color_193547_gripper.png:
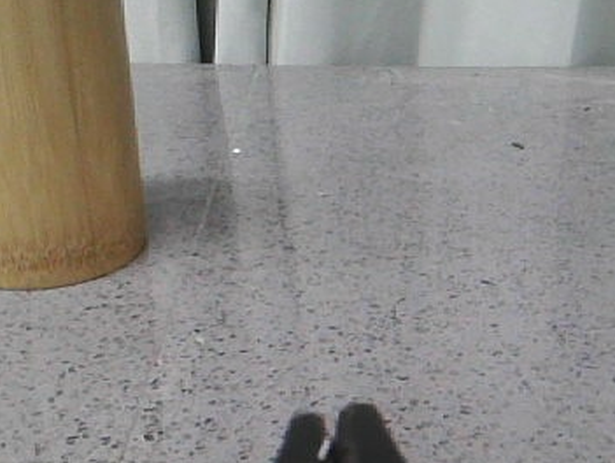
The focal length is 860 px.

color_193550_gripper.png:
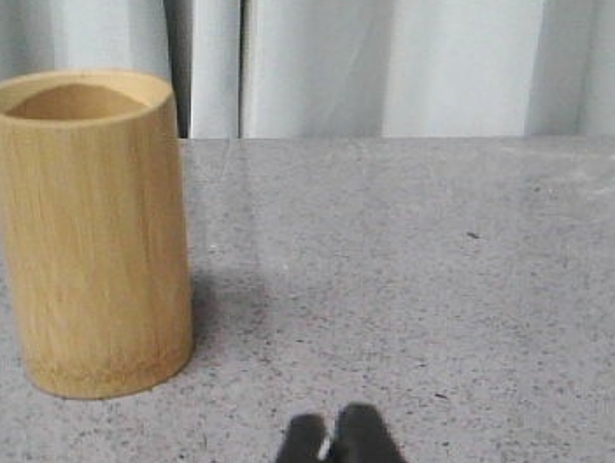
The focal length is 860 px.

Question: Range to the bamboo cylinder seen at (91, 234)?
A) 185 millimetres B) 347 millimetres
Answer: B) 347 millimetres

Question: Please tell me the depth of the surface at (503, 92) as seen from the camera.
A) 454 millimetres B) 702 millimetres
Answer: B) 702 millimetres

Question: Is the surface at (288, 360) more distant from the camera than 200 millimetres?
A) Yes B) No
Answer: A) Yes

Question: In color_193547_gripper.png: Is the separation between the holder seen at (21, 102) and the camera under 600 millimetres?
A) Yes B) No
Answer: A) Yes

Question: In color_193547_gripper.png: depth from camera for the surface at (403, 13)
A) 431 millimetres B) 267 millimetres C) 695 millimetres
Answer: C) 695 millimetres

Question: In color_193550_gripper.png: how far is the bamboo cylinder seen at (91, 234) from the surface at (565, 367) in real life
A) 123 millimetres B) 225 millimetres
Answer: B) 225 millimetres

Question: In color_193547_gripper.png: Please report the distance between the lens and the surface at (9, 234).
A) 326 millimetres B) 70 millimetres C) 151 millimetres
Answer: A) 326 millimetres

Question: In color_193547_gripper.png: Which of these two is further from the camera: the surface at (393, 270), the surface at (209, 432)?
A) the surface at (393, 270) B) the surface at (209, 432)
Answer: A) the surface at (393, 270)

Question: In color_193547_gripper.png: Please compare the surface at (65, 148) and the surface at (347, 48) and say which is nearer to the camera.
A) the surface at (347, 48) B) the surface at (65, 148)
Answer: B) the surface at (65, 148)

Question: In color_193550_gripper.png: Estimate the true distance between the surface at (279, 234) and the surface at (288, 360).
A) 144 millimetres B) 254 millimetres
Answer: A) 144 millimetres

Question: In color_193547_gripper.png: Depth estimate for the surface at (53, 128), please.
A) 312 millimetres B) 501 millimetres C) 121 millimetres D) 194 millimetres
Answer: A) 312 millimetres

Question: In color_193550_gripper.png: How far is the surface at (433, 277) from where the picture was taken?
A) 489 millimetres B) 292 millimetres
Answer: A) 489 millimetres

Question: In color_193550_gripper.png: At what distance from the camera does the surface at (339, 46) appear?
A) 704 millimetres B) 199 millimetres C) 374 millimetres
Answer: A) 704 millimetres

